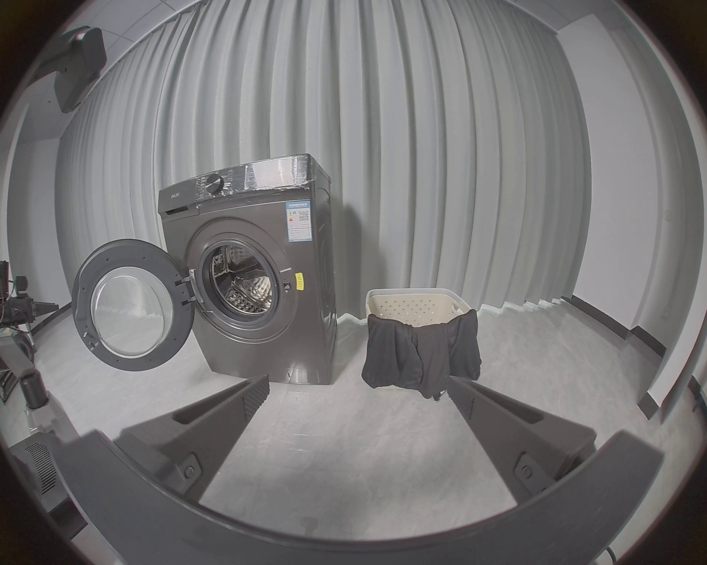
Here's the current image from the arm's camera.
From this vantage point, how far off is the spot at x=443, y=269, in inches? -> 46.5 in
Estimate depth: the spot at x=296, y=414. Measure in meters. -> 0.627 m
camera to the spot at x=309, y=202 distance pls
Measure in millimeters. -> 493 mm
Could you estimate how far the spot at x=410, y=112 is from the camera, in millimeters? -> 802 mm
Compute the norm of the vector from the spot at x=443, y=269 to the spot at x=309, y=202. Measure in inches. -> 39.1 in
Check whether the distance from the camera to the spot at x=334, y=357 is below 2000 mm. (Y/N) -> Y
